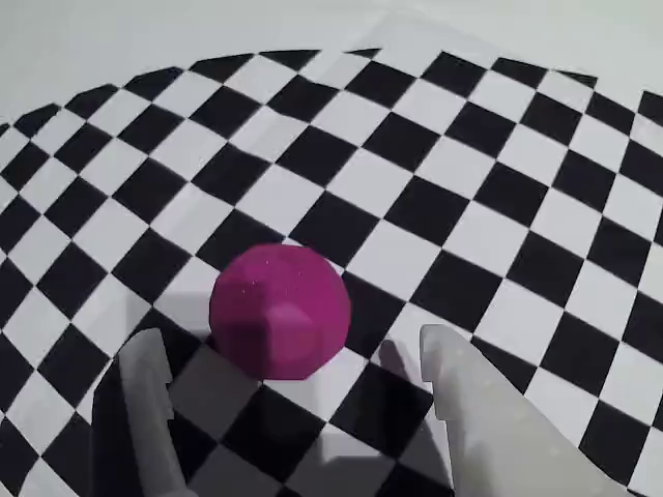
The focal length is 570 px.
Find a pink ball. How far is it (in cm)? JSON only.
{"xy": [280, 304], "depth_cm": 12.1}
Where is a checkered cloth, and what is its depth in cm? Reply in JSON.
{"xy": [480, 197], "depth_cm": 17.4}
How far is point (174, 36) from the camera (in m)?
0.218
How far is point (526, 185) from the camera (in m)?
0.177
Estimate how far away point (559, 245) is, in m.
0.165
